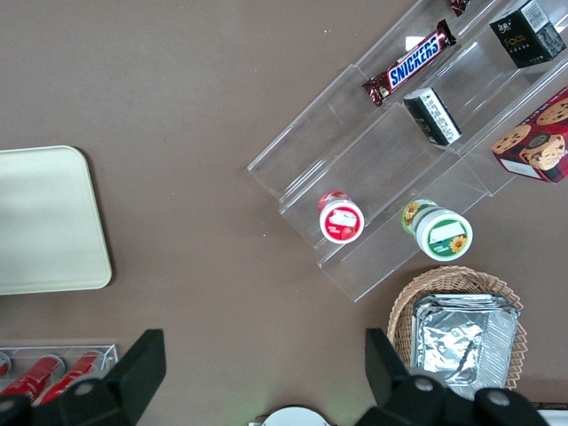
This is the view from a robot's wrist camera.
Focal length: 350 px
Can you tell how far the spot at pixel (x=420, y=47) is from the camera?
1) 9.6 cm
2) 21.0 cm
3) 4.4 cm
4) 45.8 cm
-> 4
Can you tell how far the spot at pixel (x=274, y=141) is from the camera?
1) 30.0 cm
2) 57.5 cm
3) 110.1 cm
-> 2
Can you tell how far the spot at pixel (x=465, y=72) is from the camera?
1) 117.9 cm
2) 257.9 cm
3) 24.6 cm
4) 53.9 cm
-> 4
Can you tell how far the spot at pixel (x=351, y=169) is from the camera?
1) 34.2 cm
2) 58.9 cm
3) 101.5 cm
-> 2
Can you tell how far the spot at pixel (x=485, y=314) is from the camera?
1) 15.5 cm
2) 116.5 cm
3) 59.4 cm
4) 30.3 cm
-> 3
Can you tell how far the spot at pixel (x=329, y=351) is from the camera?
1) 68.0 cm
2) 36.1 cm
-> 1
